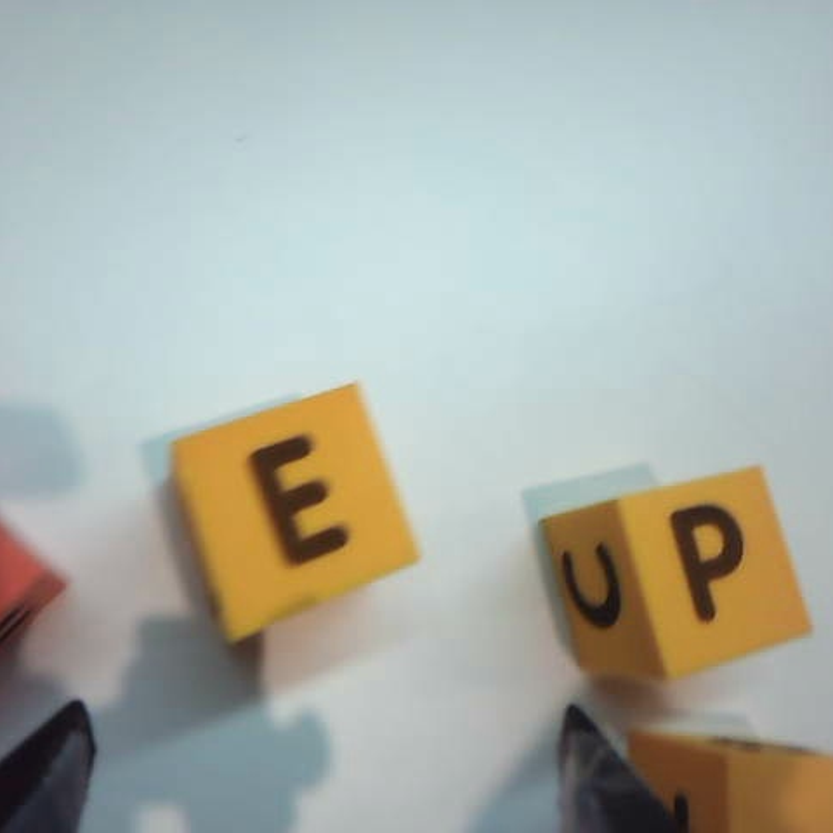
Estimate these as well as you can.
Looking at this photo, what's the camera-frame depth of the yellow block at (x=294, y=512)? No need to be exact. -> 19 cm
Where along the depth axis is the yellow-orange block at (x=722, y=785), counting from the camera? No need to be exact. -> 21 cm
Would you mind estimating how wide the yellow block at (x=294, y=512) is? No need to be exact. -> 5 cm
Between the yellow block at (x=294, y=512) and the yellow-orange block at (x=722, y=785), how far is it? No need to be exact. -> 13 cm
